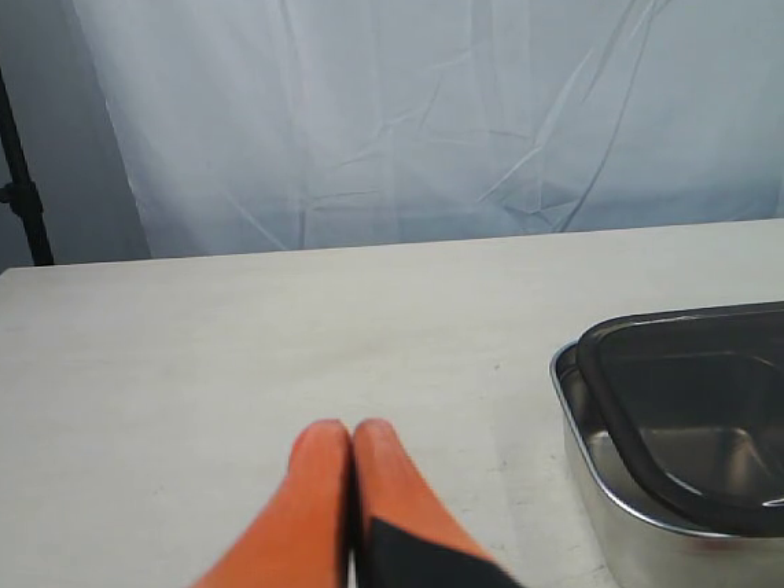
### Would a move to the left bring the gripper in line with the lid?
no

